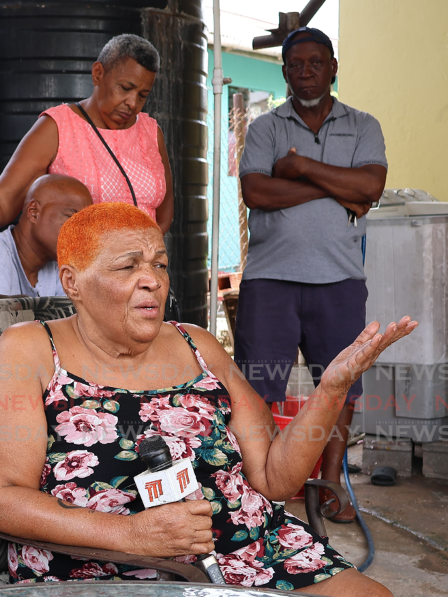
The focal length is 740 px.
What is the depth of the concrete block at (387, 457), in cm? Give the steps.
Edge pixels: (362, 455), (413, 455)
Physical span ≈ 28.5 cm
Span in pixels = 413 − 362 = 51 px
Distance from the camera = focal length × physical span / span in pixels = 740 × 28.5 / 51 = 413.5 cm
